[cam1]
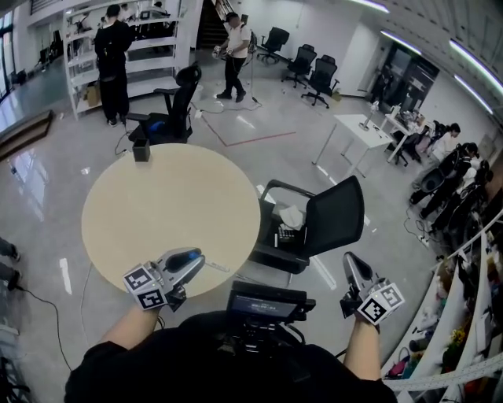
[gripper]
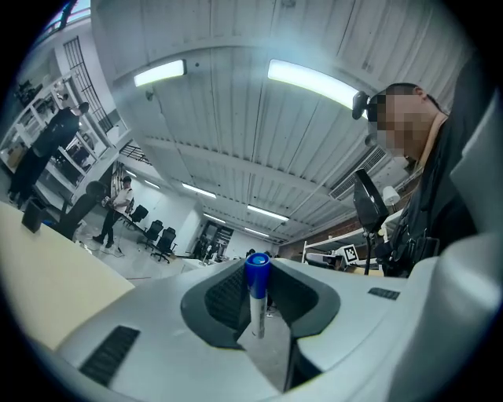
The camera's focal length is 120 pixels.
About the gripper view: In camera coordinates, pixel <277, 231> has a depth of 4.57 meters.
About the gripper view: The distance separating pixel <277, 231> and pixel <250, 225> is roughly 1.12 meters.
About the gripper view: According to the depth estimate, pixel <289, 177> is 2.28 meters from the camera.
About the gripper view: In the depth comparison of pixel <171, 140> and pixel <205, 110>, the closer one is pixel <205, 110>.
